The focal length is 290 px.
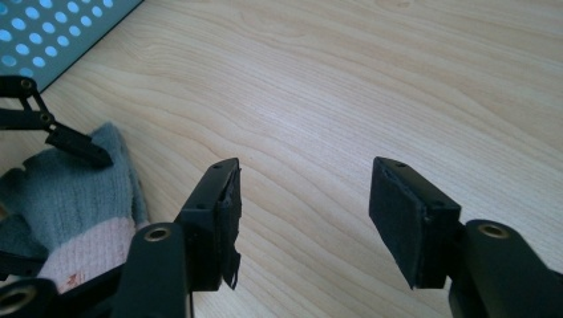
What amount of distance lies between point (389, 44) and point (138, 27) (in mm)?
255

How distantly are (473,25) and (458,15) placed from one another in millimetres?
15

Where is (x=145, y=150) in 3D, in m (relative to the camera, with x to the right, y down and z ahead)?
(-0.106, -0.007, 0.225)

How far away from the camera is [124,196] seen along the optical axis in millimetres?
187

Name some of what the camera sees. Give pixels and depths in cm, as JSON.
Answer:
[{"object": "sock", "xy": [81, 192], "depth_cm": 19.5}]

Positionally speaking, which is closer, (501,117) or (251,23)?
(501,117)

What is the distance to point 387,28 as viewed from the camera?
0.750ft

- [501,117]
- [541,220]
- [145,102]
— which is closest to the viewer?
[541,220]

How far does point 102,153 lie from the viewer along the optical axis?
206 mm

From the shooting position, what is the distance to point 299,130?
0.665ft

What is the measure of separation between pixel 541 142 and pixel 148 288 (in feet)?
0.689

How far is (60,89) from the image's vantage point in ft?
0.937

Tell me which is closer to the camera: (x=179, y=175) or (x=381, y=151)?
(x=381, y=151)

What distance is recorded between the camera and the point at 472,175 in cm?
16.5

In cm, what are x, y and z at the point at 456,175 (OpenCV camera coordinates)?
(10.2, 1.0, 16.7)

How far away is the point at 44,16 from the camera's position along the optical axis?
0.857 feet

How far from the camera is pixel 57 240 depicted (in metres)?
0.175

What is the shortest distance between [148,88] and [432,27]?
241 mm
